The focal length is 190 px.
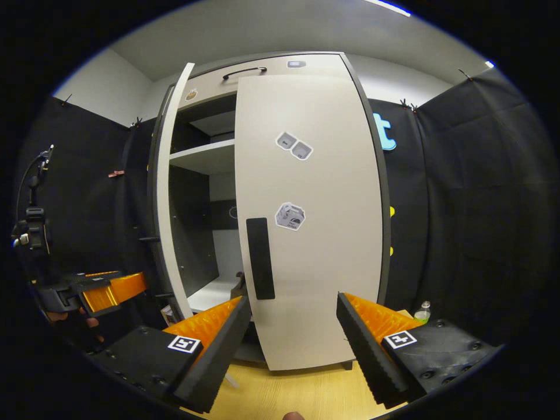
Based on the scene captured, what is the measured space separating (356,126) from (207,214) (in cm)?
57.4

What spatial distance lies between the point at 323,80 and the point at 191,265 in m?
0.663

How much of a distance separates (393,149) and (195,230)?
107.9 centimetres

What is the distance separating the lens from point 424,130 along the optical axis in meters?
0.800

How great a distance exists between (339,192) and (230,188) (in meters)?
0.472

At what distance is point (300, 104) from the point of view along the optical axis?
31.0 centimetres

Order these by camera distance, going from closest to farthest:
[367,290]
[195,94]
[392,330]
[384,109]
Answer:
[392,330] → [367,290] → [195,94] → [384,109]

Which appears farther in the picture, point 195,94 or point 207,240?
point 207,240

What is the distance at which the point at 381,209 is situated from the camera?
300 mm

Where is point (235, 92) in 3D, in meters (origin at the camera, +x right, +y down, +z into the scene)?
(-0.108, -0.318, 0.355)

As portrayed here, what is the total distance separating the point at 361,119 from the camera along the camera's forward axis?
0.988ft

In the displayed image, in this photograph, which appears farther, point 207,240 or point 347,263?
point 207,240

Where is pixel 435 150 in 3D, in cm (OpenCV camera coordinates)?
(87.3, -39.6, 73.3)

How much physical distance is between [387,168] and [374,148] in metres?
0.720

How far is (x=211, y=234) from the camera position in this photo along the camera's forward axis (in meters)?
0.669

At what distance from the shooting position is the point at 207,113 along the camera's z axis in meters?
0.443

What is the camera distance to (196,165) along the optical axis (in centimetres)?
50.9

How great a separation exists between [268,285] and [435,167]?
3.582ft

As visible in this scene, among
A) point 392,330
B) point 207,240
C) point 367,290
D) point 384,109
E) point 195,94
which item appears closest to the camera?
point 392,330

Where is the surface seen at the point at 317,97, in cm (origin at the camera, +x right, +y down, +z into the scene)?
(7.2, -26.0, 30.9)

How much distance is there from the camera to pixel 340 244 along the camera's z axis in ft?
0.991

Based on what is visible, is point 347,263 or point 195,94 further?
point 195,94

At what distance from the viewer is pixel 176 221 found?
0.465m
